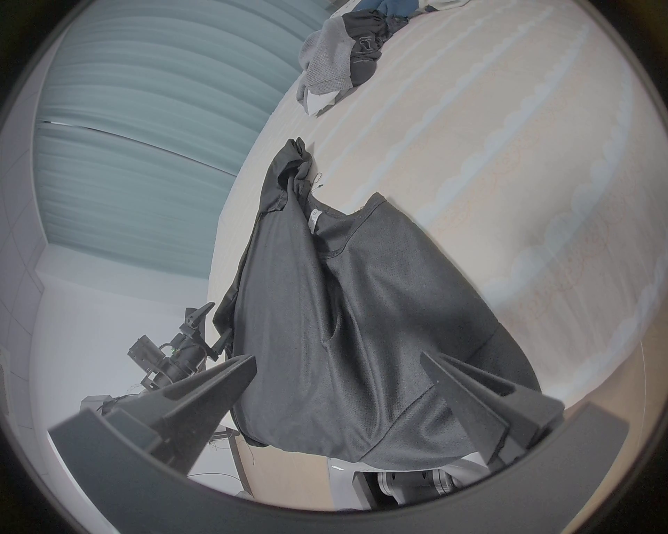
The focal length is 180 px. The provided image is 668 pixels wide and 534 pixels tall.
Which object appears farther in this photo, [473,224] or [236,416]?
[236,416]

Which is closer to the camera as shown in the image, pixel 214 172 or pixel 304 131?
pixel 304 131

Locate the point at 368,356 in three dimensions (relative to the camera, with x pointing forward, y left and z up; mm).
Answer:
(128, -26, -68)

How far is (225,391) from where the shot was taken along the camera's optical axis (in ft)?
0.198

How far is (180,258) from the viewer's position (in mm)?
1840

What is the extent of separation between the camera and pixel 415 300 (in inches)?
4.51

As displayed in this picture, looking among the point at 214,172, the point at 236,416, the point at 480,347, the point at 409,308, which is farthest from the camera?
the point at 214,172

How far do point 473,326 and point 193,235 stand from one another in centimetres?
231.2

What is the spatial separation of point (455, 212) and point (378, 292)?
81 mm

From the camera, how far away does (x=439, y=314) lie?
10.0 centimetres

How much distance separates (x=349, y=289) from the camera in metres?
0.153

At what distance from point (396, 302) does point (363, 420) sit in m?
0.097

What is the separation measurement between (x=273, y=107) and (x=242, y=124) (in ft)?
0.882

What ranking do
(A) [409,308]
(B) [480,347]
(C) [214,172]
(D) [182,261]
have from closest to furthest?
1. (B) [480,347]
2. (A) [409,308]
3. (C) [214,172]
4. (D) [182,261]

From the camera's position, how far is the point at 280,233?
29.1 cm

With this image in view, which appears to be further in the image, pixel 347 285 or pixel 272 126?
pixel 272 126

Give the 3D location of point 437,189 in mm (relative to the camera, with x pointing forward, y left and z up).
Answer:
(117, -78, 58)

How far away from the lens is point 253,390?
0.269m

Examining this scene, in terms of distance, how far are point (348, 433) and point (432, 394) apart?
87 mm

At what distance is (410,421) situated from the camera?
0.093 m

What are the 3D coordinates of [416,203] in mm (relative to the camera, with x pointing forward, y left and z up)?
(130, -65, 50)

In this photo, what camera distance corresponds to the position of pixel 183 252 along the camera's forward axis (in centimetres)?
178.8

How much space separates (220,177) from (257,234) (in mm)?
1453
